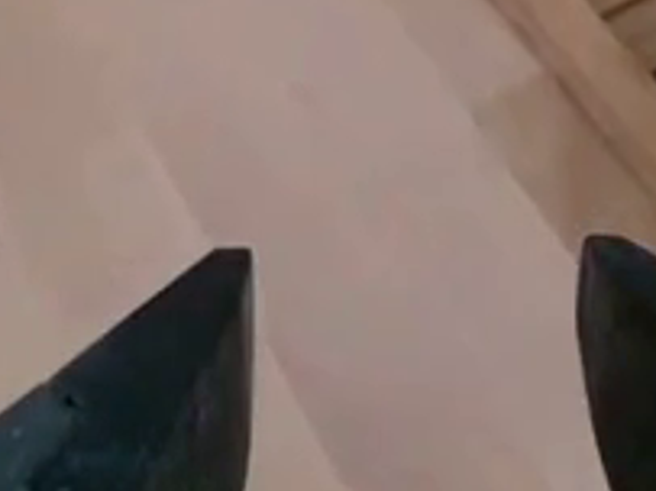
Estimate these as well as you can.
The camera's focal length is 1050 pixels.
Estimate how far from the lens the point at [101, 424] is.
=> approx. 0.069 metres
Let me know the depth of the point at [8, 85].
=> approx. 0.355 metres
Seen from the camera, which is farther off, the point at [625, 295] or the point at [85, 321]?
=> the point at [85, 321]
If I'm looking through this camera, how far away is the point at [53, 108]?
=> approx. 0.351 metres
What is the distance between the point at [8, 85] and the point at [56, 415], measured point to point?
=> approx. 0.307 metres
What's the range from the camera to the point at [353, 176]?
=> approx. 0.338 metres
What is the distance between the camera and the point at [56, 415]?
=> approx. 0.070 metres
